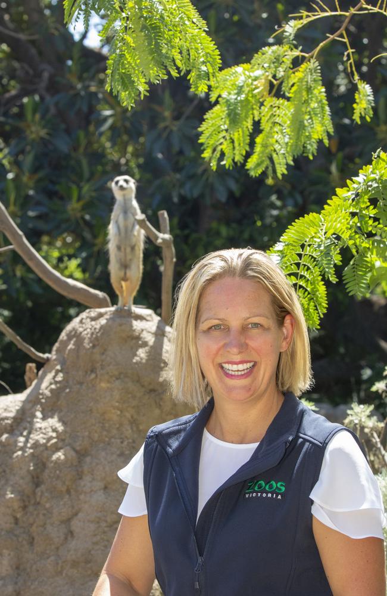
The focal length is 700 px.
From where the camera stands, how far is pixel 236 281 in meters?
2.00

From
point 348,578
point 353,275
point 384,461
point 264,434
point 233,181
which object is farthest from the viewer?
point 233,181

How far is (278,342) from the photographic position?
201 cm

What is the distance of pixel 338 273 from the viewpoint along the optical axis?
19.7 feet

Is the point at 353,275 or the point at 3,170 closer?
the point at 353,275

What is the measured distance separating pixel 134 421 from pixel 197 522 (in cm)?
223

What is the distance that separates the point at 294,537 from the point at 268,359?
49 centimetres

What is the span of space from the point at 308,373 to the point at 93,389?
6.83ft

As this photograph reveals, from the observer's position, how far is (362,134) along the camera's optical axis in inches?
280

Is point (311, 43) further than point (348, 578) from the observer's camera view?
Yes

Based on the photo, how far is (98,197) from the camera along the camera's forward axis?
723cm

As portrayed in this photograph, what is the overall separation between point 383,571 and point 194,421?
0.66m

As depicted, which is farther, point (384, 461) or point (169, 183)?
point (169, 183)

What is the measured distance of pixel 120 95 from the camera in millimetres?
2568

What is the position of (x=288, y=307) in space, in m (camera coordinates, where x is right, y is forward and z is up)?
(0.27, 2.03, -0.03)

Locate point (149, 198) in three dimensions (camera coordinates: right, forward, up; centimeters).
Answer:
(-46, 732, 104)

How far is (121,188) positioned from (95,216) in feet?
7.62

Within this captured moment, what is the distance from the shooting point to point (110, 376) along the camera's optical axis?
398cm

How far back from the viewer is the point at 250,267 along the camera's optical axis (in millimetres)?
2004

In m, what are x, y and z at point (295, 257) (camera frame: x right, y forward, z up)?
(0.37, 2.54, 0.15)

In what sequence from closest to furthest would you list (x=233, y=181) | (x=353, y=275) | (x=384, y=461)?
(x=353, y=275)
(x=384, y=461)
(x=233, y=181)

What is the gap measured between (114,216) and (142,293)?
2.65m

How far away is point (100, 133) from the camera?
734 centimetres
